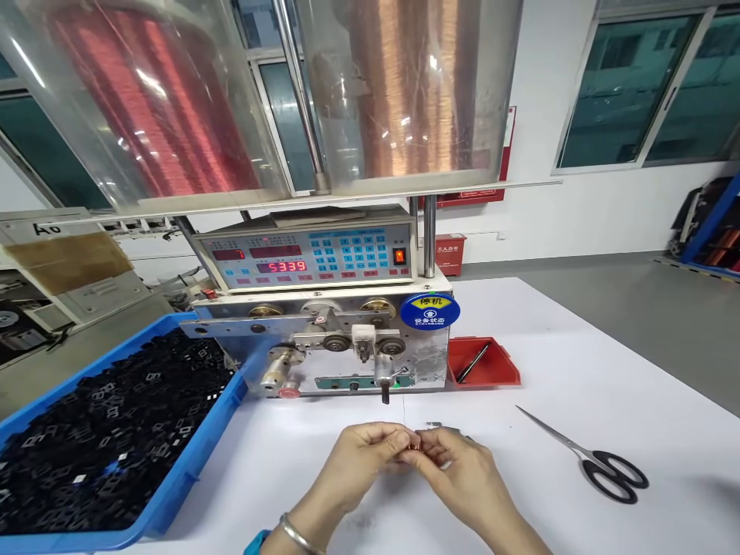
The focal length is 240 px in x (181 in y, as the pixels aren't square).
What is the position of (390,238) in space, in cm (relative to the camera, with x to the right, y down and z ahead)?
(2.5, -6.3, 29.1)

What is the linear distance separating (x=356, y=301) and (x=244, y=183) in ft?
0.933

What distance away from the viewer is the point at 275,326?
1.040ft

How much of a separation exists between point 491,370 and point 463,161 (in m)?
0.497

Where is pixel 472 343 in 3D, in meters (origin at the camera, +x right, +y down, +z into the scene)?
(0.225, 0.191, 0.520)

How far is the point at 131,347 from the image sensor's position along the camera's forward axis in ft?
2.133

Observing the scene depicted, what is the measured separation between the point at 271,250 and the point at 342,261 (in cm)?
18.3

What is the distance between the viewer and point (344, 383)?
0.429 metres

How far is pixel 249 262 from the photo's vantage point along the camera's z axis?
32.1cm

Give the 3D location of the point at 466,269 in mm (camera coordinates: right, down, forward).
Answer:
(1016, -107, 2509)

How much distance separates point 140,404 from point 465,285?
92.8cm

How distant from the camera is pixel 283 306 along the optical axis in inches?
13.64

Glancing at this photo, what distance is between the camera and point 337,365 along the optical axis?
1.356 ft

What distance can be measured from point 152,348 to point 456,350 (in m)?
0.777

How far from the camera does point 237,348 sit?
22.16 inches

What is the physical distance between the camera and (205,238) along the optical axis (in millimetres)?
301

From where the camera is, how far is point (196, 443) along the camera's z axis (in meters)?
0.348

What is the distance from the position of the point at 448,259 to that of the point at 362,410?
7.057ft
